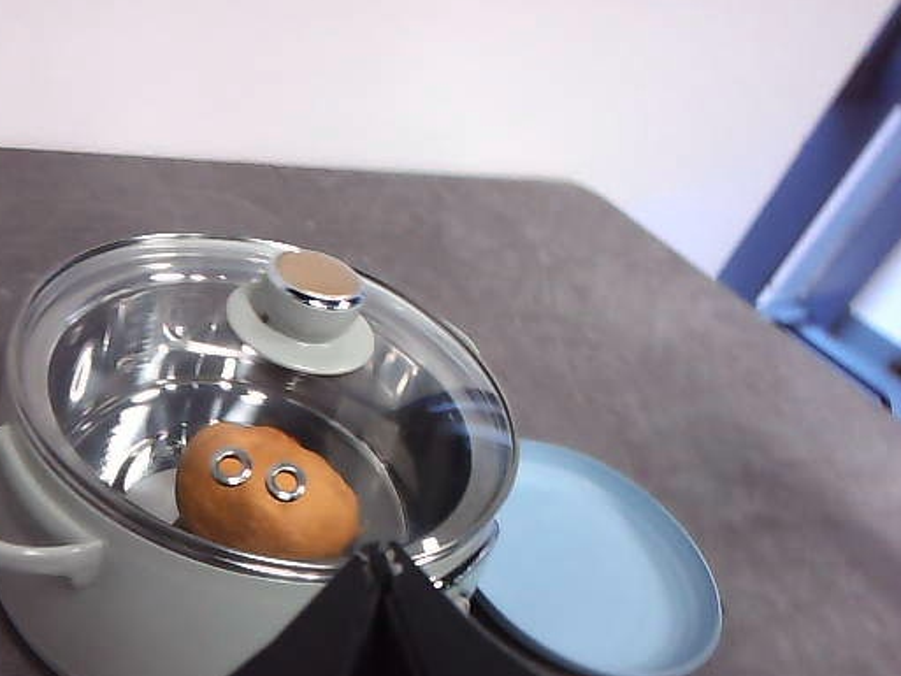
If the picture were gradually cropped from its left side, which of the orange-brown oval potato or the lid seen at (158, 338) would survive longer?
the orange-brown oval potato
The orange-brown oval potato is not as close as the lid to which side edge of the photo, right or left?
left
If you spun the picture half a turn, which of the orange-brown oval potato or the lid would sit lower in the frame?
the lid
